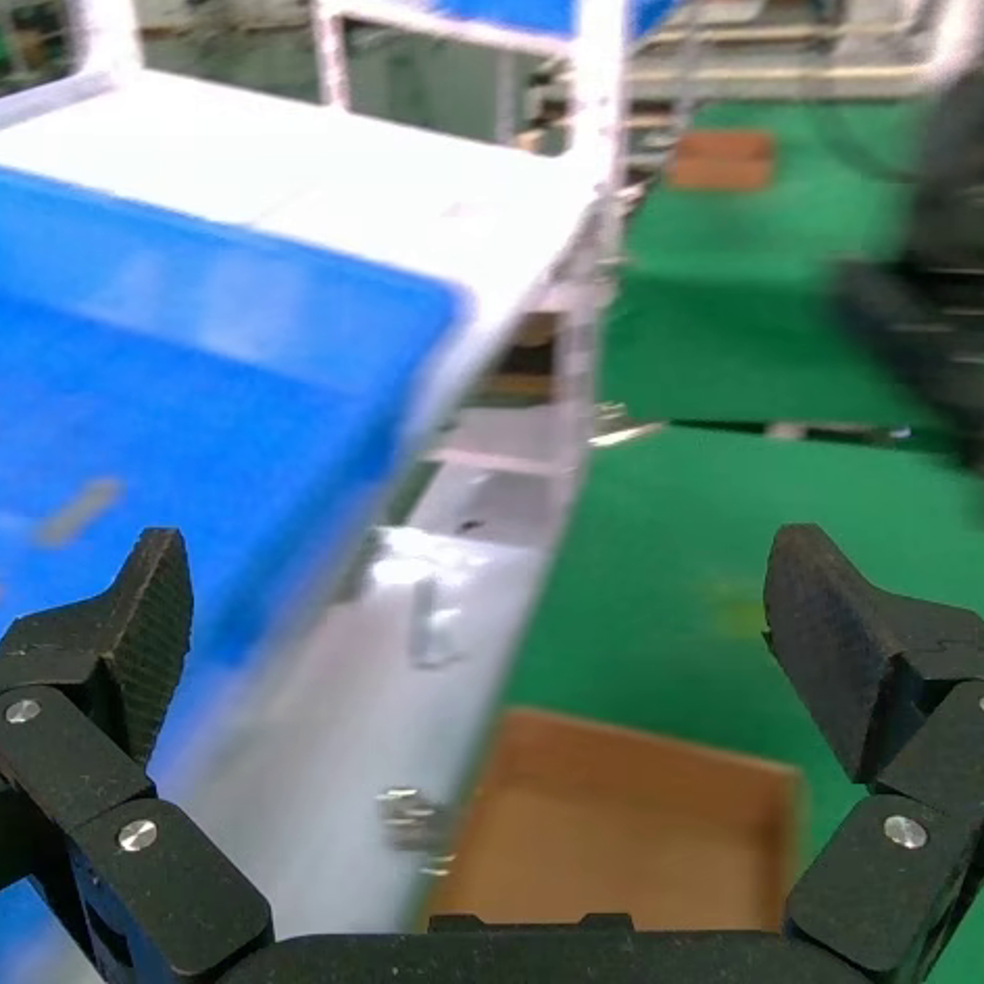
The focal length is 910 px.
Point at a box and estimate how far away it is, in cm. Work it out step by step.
Pixel: (628, 822)
Edge pixels: (469, 809), (795, 858)
Size in the image = √((795 - 469)² + (858 - 809)²) = 330 px
Physical size ≈ 19.0 cm
Distance from the camera = focal length · physical size / size in the image = 910 · 19.0 / 330 = 52.4 cm
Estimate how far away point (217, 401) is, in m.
0.454
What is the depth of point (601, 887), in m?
0.530
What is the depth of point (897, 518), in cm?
79.6
